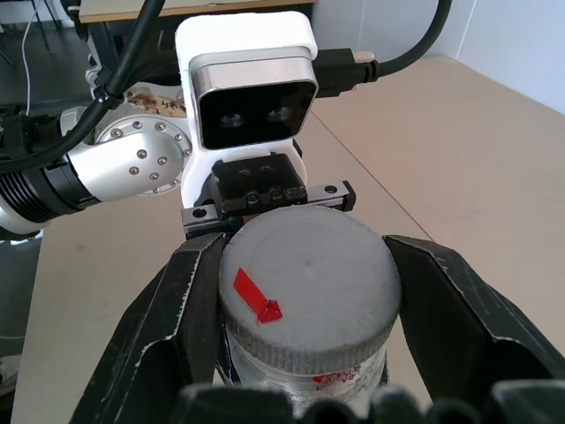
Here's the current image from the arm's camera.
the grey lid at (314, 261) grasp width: 0.05 m
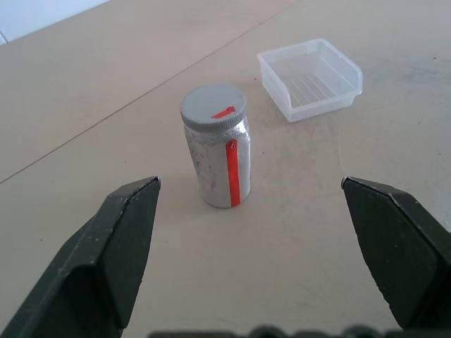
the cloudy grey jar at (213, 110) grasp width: 0.05 m
